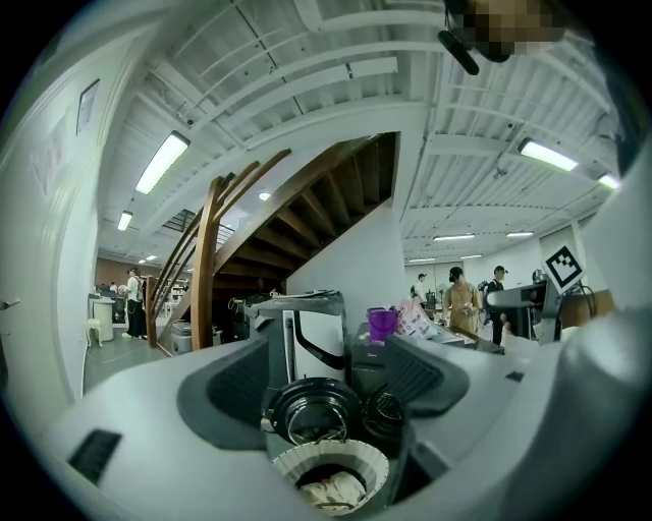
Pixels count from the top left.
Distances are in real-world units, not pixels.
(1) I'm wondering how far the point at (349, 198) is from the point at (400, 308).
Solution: 4.8 feet
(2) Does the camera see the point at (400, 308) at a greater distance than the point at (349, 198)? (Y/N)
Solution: N
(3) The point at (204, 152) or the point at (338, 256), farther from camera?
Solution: the point at (338, 256)
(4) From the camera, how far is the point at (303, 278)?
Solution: 7.7 feet
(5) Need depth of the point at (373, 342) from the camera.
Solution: 2.4 feet
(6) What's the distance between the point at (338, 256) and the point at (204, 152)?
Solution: 7.1 feet
